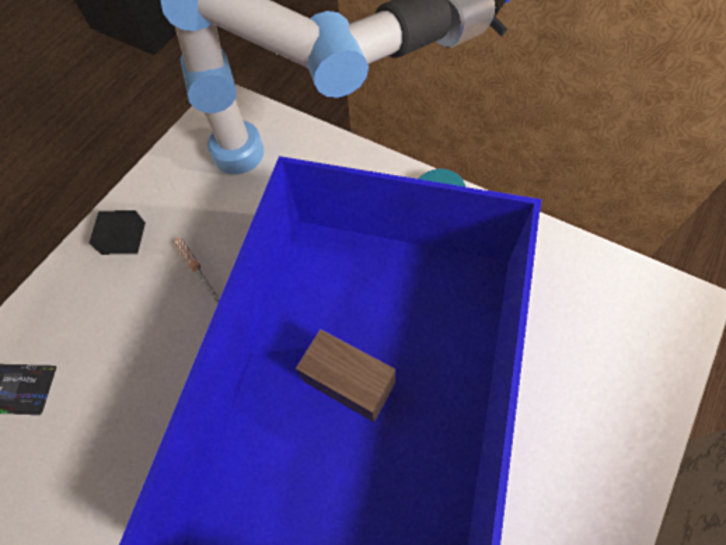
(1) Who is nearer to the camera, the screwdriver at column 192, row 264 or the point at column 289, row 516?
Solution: the point at column 289, row 516
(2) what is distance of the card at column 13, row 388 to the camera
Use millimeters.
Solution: 542 mm
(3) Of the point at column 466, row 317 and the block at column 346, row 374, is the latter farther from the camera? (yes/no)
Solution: no
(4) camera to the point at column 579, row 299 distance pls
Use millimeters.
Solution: 560 mm
